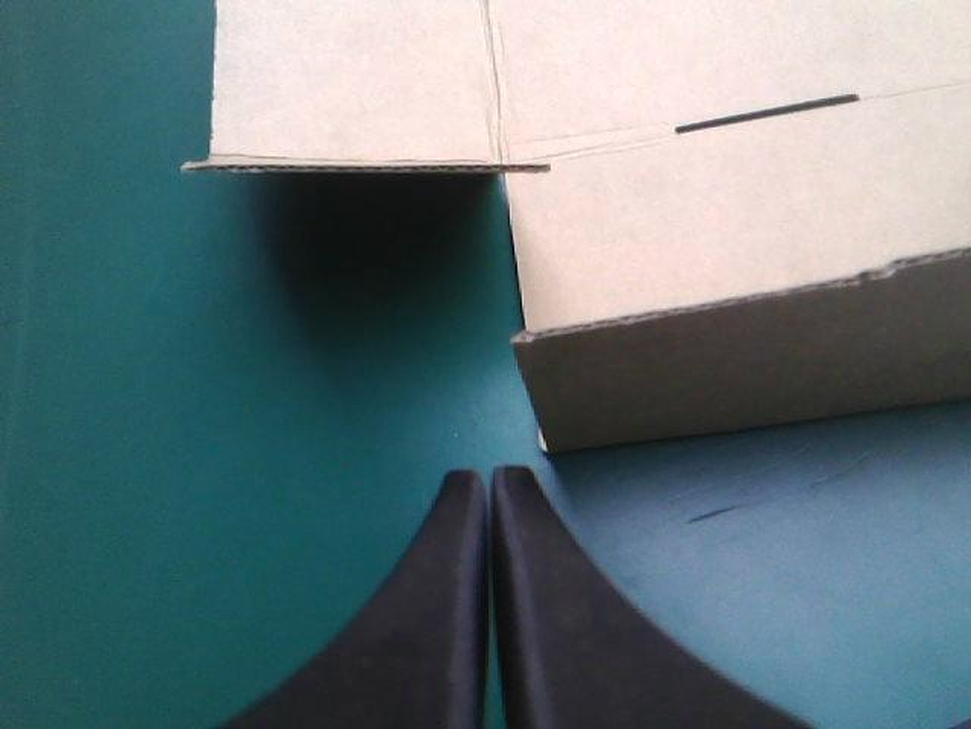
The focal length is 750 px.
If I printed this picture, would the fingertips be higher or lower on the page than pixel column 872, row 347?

lower

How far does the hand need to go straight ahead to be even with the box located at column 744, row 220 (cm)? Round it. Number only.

13

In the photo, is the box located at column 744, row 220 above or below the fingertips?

above

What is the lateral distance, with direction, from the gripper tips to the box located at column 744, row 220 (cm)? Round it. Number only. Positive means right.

+8

